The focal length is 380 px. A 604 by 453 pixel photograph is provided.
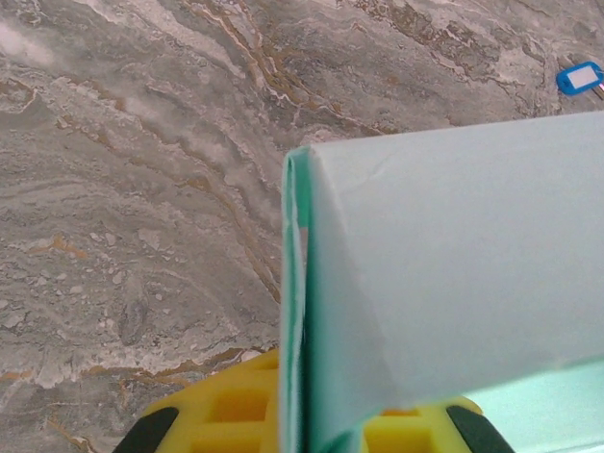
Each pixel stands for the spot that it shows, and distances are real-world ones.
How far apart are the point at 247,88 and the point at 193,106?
0.103 feet

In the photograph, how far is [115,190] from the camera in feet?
0.54

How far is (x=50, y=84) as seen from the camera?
166 mm

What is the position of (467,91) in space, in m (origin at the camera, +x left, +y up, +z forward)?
(-0.116, 0.094, 0.261)

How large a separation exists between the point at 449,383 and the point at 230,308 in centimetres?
12.0

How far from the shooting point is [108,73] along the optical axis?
0.18m

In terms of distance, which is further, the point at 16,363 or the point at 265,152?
the point at 265,152

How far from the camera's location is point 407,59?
0.25m

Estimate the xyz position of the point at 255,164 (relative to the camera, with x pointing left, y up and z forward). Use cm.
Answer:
(2.4, 3.1, 19.2)

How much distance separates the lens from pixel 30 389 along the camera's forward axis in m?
0.14

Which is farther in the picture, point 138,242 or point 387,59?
point 387,59

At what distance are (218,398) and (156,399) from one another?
10.5cm

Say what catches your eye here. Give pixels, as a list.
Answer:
- paper box (454, 265)

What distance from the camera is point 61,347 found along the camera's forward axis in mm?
146

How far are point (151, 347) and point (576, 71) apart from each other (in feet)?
1.22

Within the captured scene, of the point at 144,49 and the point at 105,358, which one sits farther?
the point at 144,49

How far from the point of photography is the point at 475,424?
57 mm

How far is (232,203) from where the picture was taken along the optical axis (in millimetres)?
183
